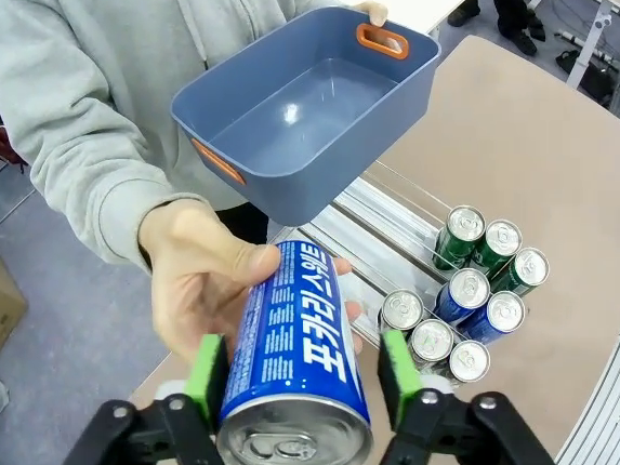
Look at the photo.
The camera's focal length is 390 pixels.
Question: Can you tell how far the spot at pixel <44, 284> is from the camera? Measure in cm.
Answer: Around 163.8 cm.

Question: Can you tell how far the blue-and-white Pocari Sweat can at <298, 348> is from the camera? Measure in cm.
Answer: Around 12.1 cm.

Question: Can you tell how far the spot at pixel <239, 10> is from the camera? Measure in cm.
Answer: Around 44.1 cm.

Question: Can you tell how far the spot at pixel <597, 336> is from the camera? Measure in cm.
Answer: Around 51.5 cm.

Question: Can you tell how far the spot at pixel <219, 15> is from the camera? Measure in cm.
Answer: Around 42.5 cm.

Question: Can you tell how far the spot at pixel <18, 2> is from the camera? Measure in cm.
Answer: Around 26.4 cm.

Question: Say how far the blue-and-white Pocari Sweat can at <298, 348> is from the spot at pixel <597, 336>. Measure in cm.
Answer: Around 64.5 cm.

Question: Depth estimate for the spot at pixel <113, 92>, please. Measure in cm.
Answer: Around 40.2 cm.

